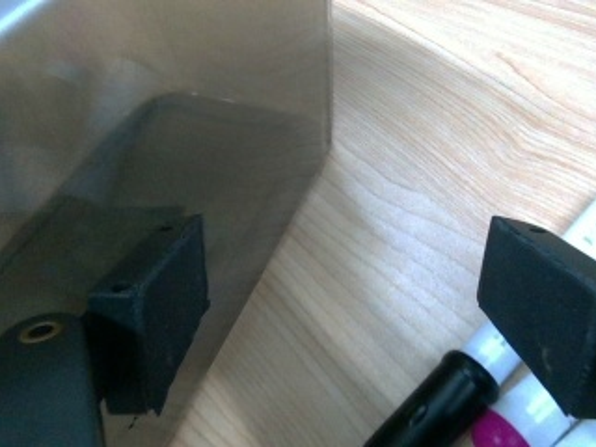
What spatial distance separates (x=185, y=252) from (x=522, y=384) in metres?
0.097

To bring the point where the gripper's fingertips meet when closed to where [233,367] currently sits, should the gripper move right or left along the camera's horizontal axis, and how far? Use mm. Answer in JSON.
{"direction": "left", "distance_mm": 32}

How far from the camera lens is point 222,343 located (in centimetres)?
14.7

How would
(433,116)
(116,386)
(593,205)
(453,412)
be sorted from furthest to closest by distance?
(433,116)
(593,205)
(453,412)
(116,386)

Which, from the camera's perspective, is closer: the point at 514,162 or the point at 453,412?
the point at 453,412

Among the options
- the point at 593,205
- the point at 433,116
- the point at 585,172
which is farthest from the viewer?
the point at 433,116

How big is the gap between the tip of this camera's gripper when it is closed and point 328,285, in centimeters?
4.2

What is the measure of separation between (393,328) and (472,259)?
0.039 meters

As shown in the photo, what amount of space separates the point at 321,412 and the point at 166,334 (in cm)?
7.3

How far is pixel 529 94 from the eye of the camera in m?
0.187

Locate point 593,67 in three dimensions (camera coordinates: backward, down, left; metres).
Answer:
(-0.190, -0.074, -0.141)

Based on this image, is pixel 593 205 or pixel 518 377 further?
pixel 593 205

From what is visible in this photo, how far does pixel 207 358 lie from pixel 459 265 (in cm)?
9.6

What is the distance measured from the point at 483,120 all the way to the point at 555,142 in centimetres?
3.1

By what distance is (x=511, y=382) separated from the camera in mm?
113

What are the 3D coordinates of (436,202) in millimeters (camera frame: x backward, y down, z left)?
(-163, -9, -56)

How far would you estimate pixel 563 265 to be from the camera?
7.3cm

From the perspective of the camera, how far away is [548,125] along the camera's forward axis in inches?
6.88

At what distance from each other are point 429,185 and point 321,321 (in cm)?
7.3

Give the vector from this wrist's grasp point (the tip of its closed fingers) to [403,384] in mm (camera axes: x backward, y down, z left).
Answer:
(-15, 44, -23)

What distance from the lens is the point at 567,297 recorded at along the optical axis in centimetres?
7.1

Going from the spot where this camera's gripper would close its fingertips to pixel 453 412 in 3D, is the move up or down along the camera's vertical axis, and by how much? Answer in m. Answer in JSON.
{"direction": "down", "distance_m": 0.045}

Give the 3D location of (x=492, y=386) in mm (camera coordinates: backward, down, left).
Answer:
(-111, 45, -54)

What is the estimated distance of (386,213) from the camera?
16.4cm

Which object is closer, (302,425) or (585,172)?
(302,425)

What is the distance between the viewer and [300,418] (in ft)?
0.416

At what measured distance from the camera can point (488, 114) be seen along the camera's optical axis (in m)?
0.184
